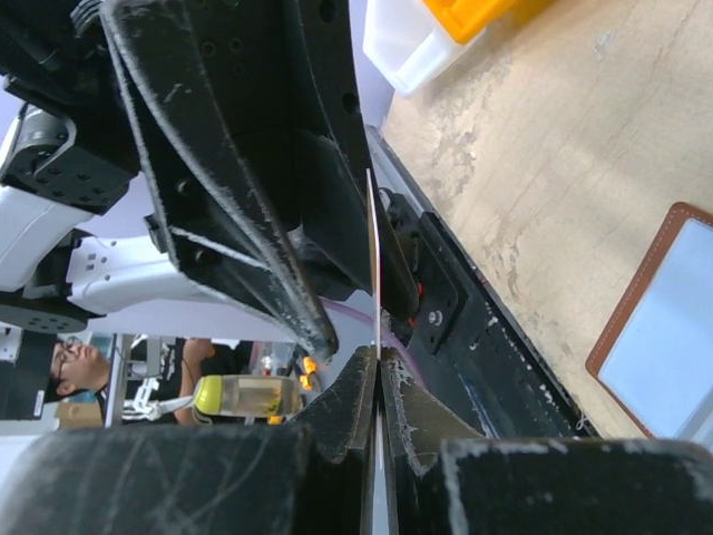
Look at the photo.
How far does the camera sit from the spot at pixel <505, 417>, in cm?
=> about 33.2cm
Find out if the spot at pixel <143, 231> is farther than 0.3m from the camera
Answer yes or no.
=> yes
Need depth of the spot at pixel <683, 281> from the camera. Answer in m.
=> about 0.211m
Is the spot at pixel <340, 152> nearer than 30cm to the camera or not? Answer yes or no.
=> yes
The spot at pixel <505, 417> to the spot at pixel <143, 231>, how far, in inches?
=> about 22.6in
